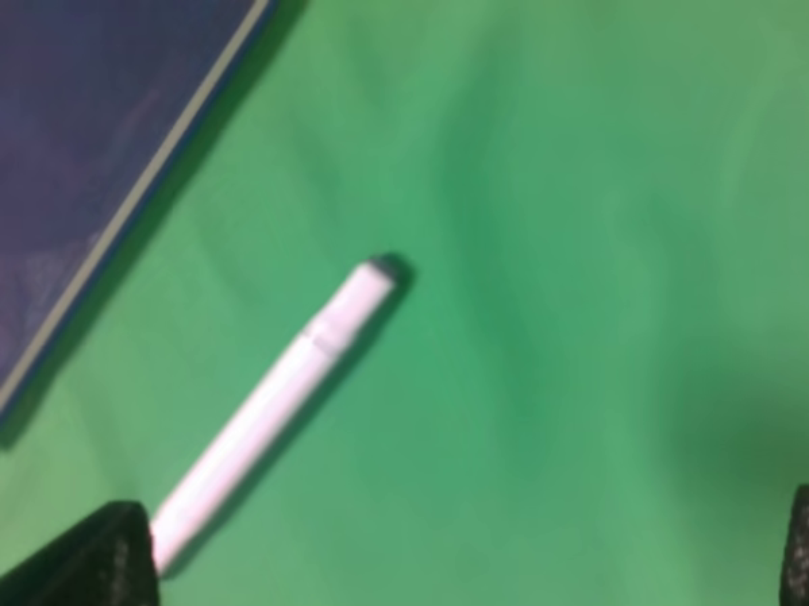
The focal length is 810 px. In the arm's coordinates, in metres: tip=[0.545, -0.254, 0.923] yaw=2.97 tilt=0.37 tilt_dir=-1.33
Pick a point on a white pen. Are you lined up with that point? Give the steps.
White pen: at (316, 350)
Spot straight below the gripper: (514, 389)
Error right in the image: about -0.067 m
Error up in the image: about 0.015 m
Image right, in the arm's axes = (cos(yaw), sin(yaw)) = (cos(2.97), sin(2.97)) = (-0.985, 0.171)
Image up, in the arm's axes = (-sin(yaw), cos(yaw)) = (-0.171, -0.985)
Move = error right * image right + error up * image up = -0.067 * (-0.985, 0.171) + 0.015 * (-0.171, -0.985) = (0.063, -0.026) m
Goal = tip + move = (0.545, -0.254) + (0.063, -0.026) = (0.608, -0.280) m
Distance to move = sqrt(0.063^2 + (-0.026)^2) = 0.068 m
Lined up (within 0.02 m)? 0.068 >= 0.02, so no
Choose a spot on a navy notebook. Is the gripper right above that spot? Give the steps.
Navy notebook: at (106, 80)
Spot straight below the gripper: (514, 389)
Error right in the image: about -0.139 m
Error up in the image: about 0.107 m
Image right, in the arm's axes = (cos(yaw), sin(yaw)) = (cos(2.97), sin(2.97)) = (-0.985, 0.171)
Image up, in the arm's axes = (-sin(yaw), cos(yaw)) = (-0.171, -0.985)
Move = error right * image right + error up * image up = -0.139 * (-0.985, 0.171) + 0.107 * (-0.171, -0.985) = (0.119, -0.129) m
Goal = tip + move = (0.545, -0.254) + (0.119, -0.129) = (0.664, -0.383) m
Distance to move = sqrt(0.119^2 + (-0.129)^2) = 0.176 m
Lined up (within 0.02 m)? 0.176 >= 0.02, so no
